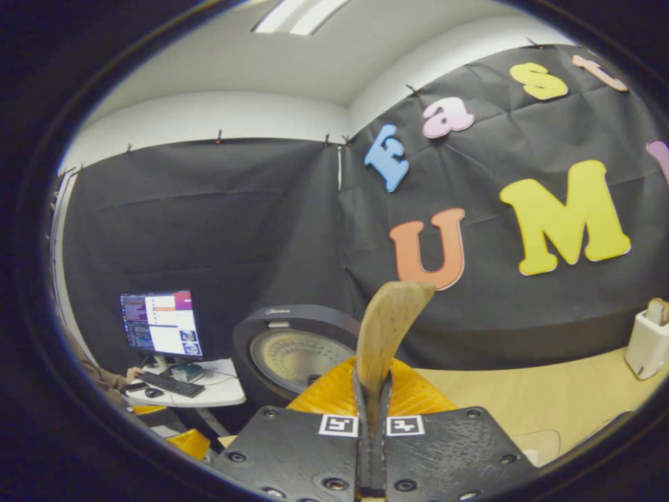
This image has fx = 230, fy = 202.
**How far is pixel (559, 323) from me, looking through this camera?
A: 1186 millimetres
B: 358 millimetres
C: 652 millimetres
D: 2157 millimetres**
B

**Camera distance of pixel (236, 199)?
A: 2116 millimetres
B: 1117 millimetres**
B

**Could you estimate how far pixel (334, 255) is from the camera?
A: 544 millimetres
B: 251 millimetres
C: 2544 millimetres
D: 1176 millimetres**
D

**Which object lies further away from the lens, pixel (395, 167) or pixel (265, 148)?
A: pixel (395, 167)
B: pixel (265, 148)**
B

